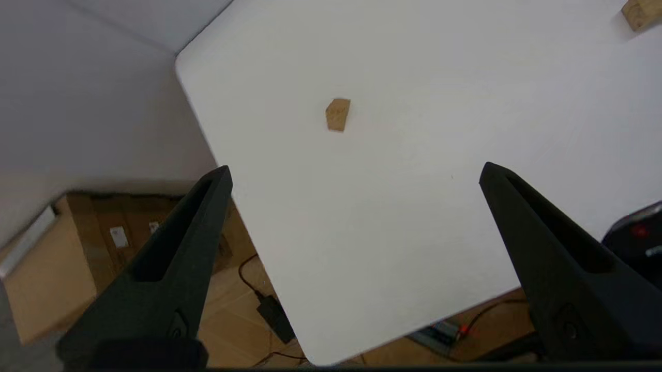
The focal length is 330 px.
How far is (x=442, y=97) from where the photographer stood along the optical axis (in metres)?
0.44

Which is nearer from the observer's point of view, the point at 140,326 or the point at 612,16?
the point at 140,326

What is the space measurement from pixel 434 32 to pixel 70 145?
736 mm

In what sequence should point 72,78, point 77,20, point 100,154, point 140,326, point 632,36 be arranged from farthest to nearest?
point 100,154
point 72,78
point 77,20
point 632,36
point 140,326

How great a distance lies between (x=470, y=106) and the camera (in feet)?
1.41

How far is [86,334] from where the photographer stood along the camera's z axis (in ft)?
0.20

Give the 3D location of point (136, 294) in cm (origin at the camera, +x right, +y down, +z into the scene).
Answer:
(-4.3, 2.2, 7.1)

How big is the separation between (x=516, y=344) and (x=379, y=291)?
0.588 ft

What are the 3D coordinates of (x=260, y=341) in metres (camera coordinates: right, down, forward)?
(-0.309, 0.617, 1.357)

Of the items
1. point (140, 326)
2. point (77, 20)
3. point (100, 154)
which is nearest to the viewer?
point (140, 326)

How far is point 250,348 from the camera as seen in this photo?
137.5cm

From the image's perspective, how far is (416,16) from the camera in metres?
0.46

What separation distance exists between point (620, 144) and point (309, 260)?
413 millimetres

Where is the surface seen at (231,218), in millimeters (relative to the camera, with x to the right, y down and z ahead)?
(-446, 118, 1430)

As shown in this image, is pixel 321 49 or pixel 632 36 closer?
pixel 632 36

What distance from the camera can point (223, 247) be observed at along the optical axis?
1385 mm

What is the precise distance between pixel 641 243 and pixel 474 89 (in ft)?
0.83

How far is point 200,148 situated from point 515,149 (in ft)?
2.65

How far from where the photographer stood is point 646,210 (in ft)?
1.18

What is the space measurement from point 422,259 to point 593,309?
0.39 metres

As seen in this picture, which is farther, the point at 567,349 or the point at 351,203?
the point at 351,203

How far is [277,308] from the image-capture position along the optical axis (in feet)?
4.30

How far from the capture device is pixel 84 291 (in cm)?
89.4
